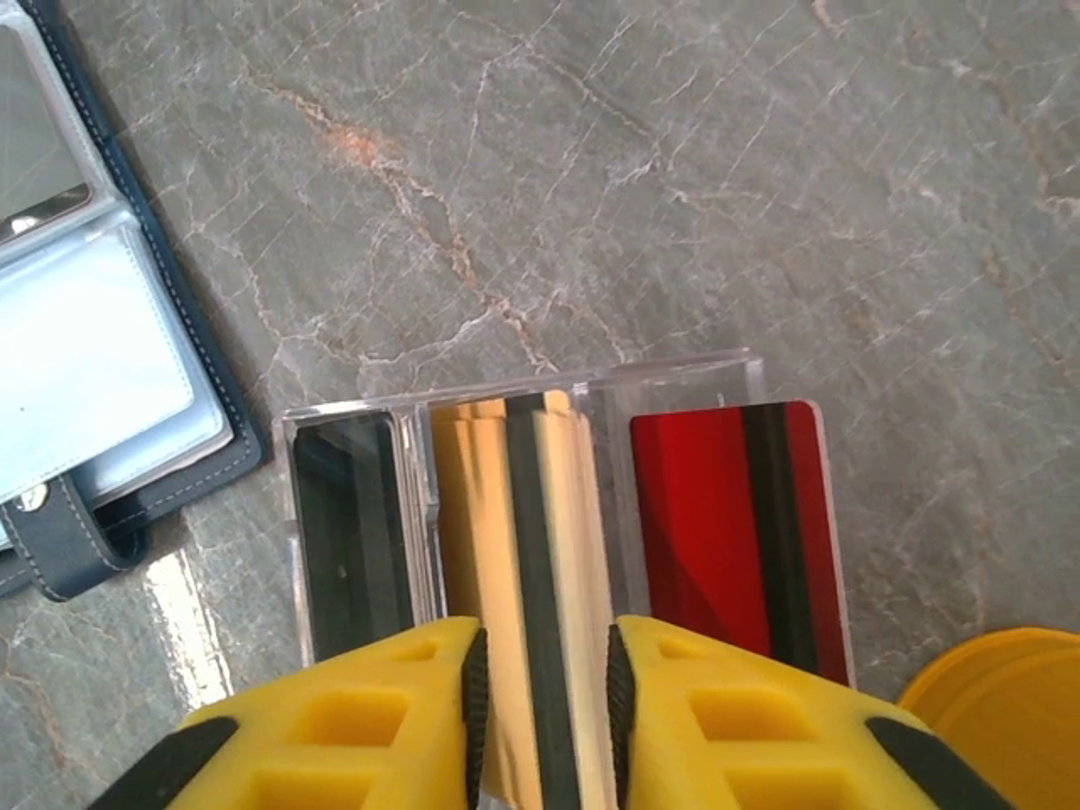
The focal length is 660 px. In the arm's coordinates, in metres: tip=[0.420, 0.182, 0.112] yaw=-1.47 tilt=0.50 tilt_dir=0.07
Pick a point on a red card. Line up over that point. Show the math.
Red card: at (726, 523)
Going straight down, the gripper lands at: (545, 587)
Offset right in the picture ≈ 0.035 m
Offset up in the picture ≈ 0.012 m
Picture right, in the arm's axes = (cos(yaw), sin(yaw)) = (cos(-1.47), sin(-1.47)) = (0.101, -0.995)
Picture up, in the arm's axes = (-sin(yaw), cos(yaw)) = (0.995, 0.101)
Move = offset right × picture right + offset up × picture up = 0.035 × (0.101, -0.995) + 0.012 × (0.995, 0.101) = (0.015, -0.034) m
New position = tip + move = (0.420, 0.182) + (0.015, -0.034) = (0.435, 0.148) m
Length of the move = √(0.015² + (-0.034)²) = 0.037 m
Already lined up (within 0.02 m)? 0.037 ≥ 0.02, so no
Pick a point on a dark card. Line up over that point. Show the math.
Dark card: at (346, 523)
Going straight down, the gripper lands at: (545, 587)
Offset right in the picture ≈ -0.042 m
Offset up in the picture ≈ 0.010 m
Picture right, in the arm's axes = (cos(yaw), sin(yaw)) = (cos(-1.47), sin(-1.47)) = (0.101, -0.995)
Picture up, in the arm's axes = (-sin(yaw), cos(yaw)) = (0.995, 0.101)
Move = offset right × picture right + offset up × picture up = -0.042 × (0.101, -0.995) + 0.010 × (0.995, 0.101) = (0.006, 0.043) m
New position = tip + move = (0.420, 0.182) + (0.006, 0.043) = (0.426, 0.225) m
Length of the move = √(0.006² + 0.043²) = 0.043 m
Already lined up (within 0.02 m)? 0.043 ≥ 0.02, so no
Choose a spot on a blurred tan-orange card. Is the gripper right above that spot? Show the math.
Blurred tan-orange card: at (540, 507)
Going straight down, the gripper lands at: (545, 587)
Offset right in the picture ≈ -0.001 m
Offset up in the picture ≈ 0.015 m
Picture right, in the arm's axes = (cos(yaw), sin(yaw)) = (cos(-1.47), sin(-1.47)) = (0.101, -0.995)
Picture up, in the arm's axes = (-sin(yaw), cos(yaw)) = (0.995, 0.101)
Move = offset right × picture right + offset up × picture up = -0.001 × (0.101, -0.995) + 0.015 × (0.995, 0.101) = (0.015, 0.003) m
New position = tip + move = (0.420, 0.182) + (0.015, 0.003) = (0.435, 0.185) m
Length of the move = √(0.015² + 0.003²) = 0.015 m
Lined up (within 0.02 m)? 0.015 < 0.02, so yes
